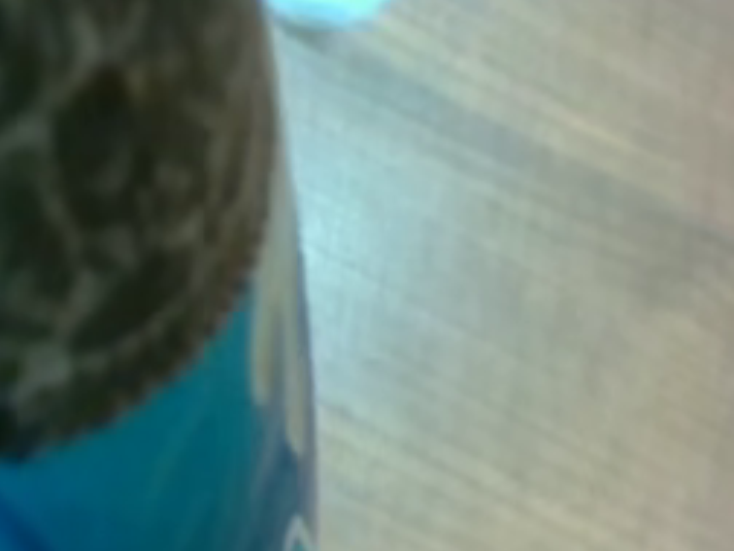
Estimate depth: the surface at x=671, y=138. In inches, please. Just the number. 8.3
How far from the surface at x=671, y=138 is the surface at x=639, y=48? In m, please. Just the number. 0.020
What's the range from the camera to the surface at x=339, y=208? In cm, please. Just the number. 18.7
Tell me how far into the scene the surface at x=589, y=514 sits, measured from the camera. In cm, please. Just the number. 20.3
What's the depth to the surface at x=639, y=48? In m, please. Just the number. 0.208
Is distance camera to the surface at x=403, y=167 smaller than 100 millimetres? no
